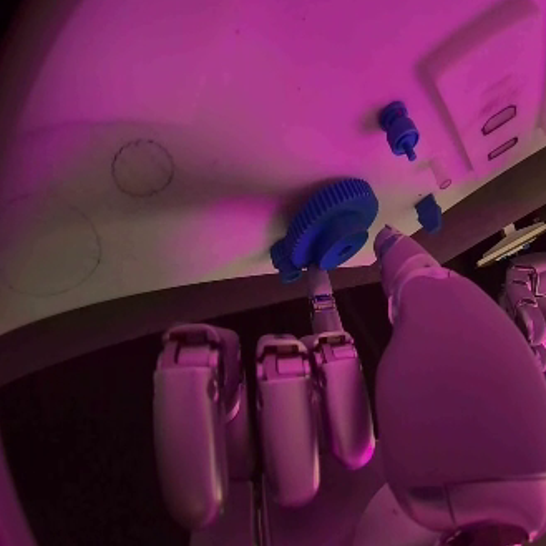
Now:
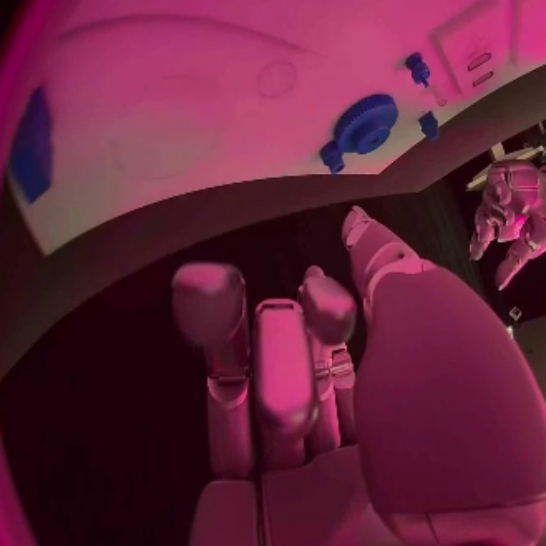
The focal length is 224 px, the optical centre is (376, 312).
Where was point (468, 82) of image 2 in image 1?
[483, 153]
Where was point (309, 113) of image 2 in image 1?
[226, 208]
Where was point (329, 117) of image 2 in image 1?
[264, 209]
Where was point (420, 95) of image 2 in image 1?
[412, 173]
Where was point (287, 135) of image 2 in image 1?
[206, 237]
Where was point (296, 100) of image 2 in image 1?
[191, 193]
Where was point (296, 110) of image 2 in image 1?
[200, 206]
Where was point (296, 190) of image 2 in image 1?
[258, 287]
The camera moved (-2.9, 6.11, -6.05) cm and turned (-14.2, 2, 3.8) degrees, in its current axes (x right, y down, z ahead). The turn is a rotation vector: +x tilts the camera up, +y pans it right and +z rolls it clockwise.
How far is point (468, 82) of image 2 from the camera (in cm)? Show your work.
Same point in image 1: (483, 153)
Lens distortion: too large to triangulate
Depth by eye ≈ 16.5 cm
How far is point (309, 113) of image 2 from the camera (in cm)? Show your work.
Same point in image 1: (226, 208)
Lens distortion: too large to triangulate
Depth by eye ≈ 13.5 cm
